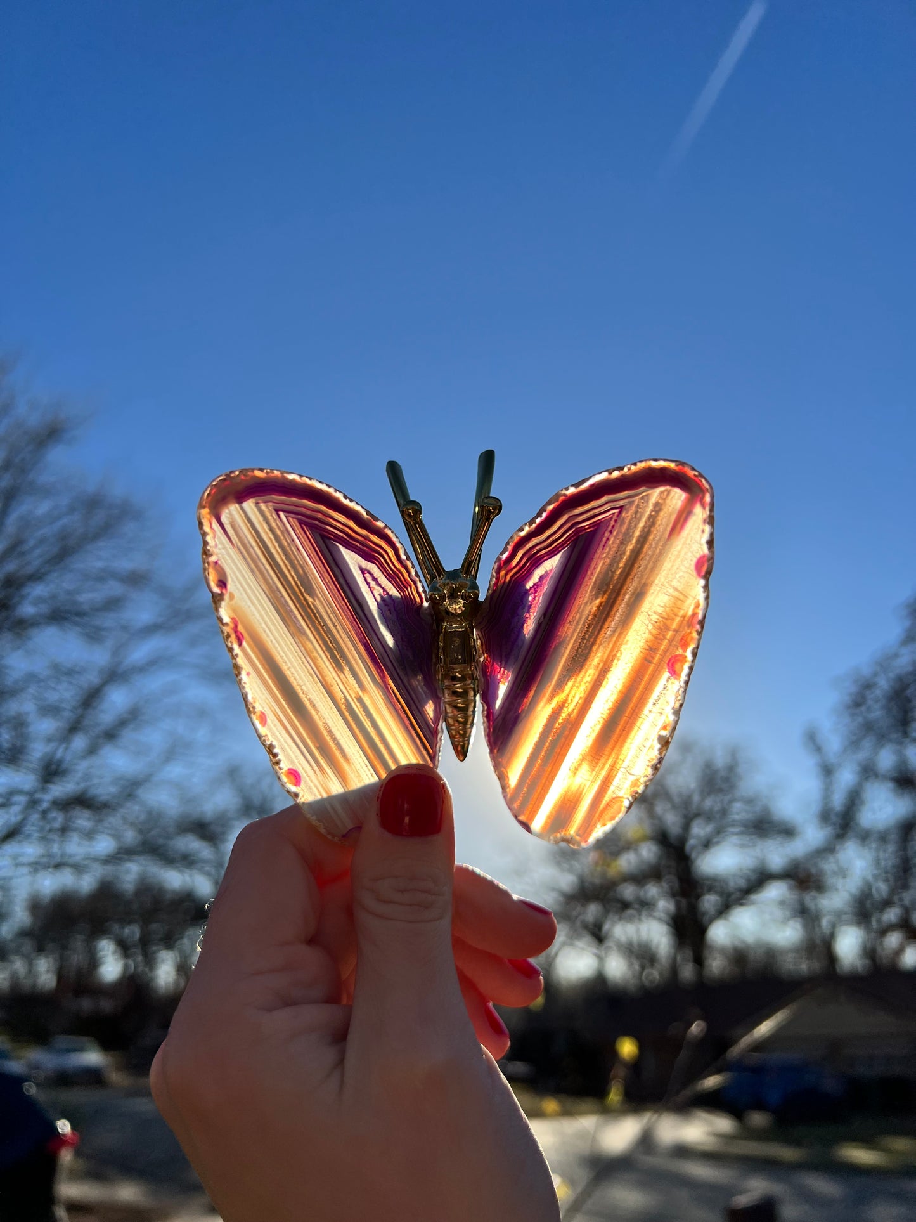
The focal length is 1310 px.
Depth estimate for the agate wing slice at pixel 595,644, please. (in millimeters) Approx. 296 mm
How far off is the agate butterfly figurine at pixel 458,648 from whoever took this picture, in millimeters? Approx. 286 mm
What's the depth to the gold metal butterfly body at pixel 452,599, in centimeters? Approx. 28.3 cm
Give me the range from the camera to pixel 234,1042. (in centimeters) Approx. 24.7 cm
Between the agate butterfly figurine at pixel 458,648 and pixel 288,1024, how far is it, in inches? Approx. 3.4 in
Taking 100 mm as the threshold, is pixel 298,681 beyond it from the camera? Yes
